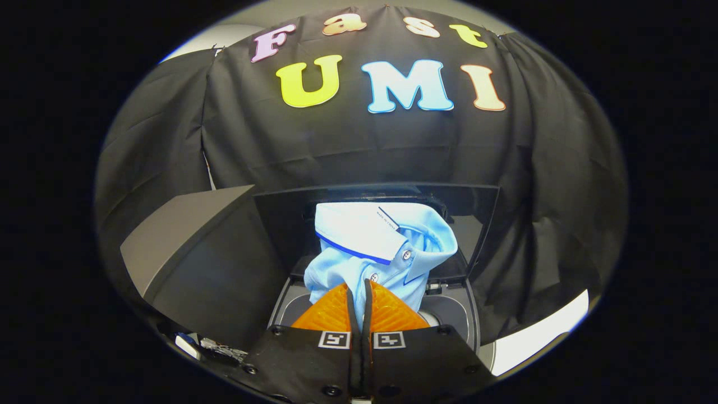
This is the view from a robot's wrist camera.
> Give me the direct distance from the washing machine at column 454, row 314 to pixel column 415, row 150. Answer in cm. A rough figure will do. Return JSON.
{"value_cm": 67}
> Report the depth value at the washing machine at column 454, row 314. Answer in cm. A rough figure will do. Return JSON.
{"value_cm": 25}
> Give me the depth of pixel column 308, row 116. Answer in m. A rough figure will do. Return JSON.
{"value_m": 0.70}
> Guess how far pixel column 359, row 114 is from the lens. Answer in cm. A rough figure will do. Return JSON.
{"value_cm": 67}
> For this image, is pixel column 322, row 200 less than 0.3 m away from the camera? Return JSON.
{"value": true}
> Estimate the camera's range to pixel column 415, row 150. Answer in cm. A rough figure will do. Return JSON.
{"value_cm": 70}
